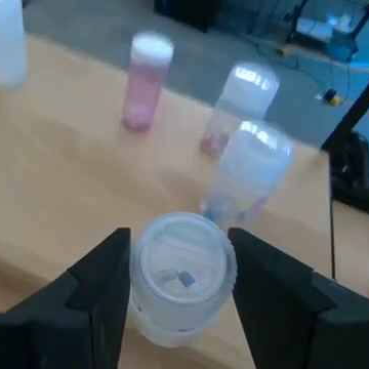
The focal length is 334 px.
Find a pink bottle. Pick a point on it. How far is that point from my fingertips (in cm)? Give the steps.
Where the fingertips would meet: pixel (186, 239), depth ≈ 10.9 cm
Pink bottle: pixel (144, 80), depth ≈ 22.8 cm
Ahead = object depth − fingertip depth = 22.8 − 10.9 = 11.9 cm
Right of the fingertips ≈ -1.7 cm
Down from the fingertips ≈ -8.8 cm
Distance = √(ahead² + right² + down²) = √(11.9² + (-1.7)² + (-8.8)²) = 14.9 cm
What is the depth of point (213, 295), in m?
0.09
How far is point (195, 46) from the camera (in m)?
2.36
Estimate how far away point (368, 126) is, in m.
2.14
